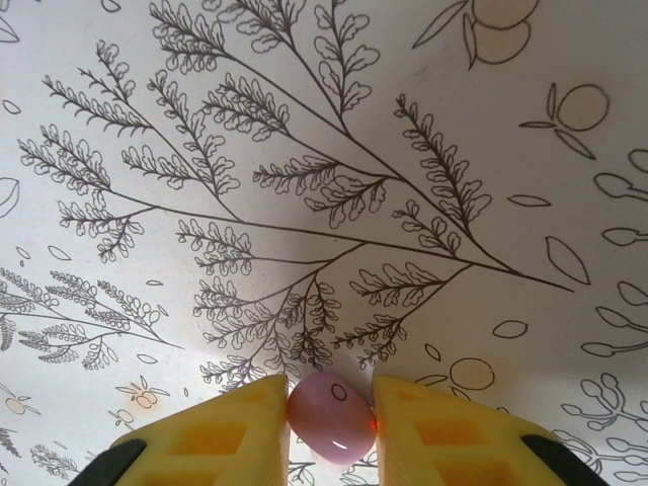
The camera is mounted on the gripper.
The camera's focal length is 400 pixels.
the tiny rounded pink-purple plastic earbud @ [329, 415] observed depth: 9 centimetres
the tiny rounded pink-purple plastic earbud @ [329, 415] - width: 2 centimetres
